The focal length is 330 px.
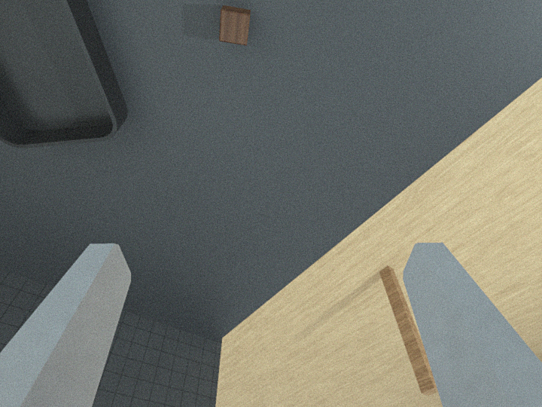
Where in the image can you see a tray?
(55, 76)

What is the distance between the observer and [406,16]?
1.112ft

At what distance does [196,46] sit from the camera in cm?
35.3

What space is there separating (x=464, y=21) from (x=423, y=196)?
4.327 feet

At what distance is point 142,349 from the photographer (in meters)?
0.629

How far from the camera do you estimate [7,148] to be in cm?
42.4

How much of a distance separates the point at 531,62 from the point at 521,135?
4.056 ft

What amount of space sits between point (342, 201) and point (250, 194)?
0.138 metres

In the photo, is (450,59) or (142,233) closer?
(450,59)

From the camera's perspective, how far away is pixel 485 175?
4.850ft

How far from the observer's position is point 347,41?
0.352 metres

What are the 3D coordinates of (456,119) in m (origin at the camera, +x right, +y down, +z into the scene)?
(0.232, -0.105, 0.412)

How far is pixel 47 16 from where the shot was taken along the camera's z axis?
32.9cm

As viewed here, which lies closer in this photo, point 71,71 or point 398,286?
point 71,71

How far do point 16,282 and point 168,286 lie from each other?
10.00 inches

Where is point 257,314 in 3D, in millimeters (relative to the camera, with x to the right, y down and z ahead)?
(-85, 719, 2136)

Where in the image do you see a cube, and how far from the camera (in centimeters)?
(234, 25), 31.6 centimeters

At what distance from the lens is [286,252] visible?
55.8 centimetres

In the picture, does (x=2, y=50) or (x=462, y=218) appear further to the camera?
(x=462, y=218)
